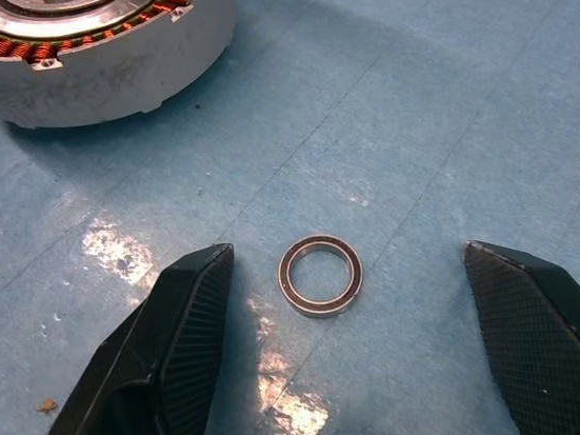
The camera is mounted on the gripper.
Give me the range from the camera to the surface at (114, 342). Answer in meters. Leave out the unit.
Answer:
0.067
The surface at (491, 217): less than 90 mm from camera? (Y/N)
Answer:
N
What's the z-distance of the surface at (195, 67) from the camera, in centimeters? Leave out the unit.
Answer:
12.7
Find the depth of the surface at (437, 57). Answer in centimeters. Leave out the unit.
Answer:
14.2
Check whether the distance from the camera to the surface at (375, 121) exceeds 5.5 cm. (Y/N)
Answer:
Y
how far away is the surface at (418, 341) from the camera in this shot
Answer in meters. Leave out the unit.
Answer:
0.098
